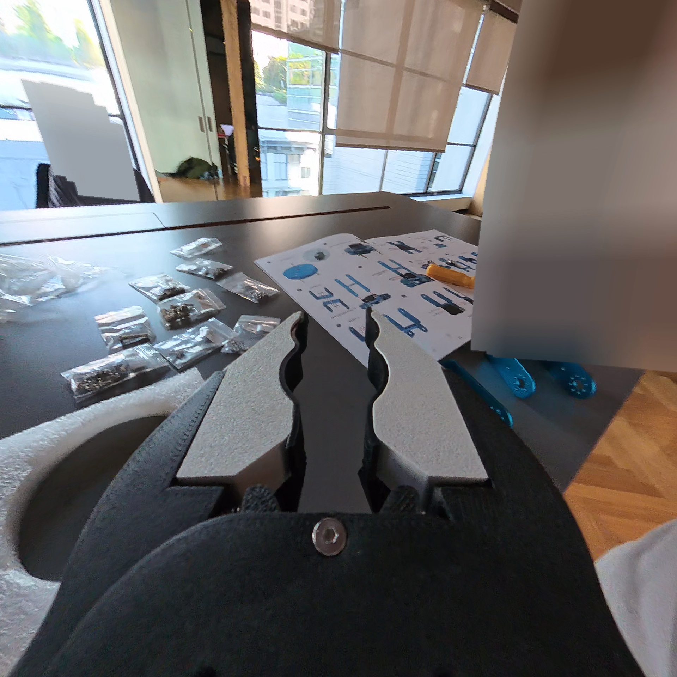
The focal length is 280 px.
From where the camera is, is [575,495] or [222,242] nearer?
[222,242]

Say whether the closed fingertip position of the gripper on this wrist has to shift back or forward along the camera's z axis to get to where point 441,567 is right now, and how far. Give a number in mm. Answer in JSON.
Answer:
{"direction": "back", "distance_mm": 106}

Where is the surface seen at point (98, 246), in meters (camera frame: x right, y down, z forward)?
(-0.340, -0.130, 0.402)

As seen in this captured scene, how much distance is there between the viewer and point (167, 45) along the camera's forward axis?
2.035 metres

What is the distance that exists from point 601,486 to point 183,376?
6.626ft

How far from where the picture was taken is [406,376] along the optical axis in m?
0.091

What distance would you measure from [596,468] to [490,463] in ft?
6.817

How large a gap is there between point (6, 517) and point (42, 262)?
1.046 feet

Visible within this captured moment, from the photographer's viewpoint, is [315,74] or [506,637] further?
[315,74]

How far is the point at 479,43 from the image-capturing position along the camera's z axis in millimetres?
4082

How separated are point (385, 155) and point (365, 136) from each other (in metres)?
0.681

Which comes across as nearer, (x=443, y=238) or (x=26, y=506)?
(x=26, y=506)

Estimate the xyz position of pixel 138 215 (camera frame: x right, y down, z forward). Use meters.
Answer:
(-0.366, -0.224, 0.519)

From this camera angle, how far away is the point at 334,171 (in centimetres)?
403.7

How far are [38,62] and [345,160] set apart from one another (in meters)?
3.074

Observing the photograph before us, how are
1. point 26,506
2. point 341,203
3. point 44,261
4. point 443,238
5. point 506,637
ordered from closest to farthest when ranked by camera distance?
point 506,637, point 26,506, point 44,261, point 443,238, point 341,203

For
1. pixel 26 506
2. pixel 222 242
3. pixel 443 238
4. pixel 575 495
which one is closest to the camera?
pixel 26 506

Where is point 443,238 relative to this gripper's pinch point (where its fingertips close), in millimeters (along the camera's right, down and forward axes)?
(215, -190, 427)

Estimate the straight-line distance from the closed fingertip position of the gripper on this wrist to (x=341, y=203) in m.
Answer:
0.674

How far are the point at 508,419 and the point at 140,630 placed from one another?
21.5cm

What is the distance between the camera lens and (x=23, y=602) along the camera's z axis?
0.112 metres

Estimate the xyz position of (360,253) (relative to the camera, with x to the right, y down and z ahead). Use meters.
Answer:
(0.033, -0.128, 0.426)

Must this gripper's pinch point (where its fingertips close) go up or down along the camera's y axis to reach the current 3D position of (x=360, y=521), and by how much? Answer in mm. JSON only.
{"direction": "down", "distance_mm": 48}

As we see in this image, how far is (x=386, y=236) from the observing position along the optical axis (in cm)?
55.7

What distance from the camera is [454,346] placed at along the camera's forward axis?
0.282m

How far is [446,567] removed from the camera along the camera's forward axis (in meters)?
0.046

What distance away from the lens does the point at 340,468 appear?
0.180m
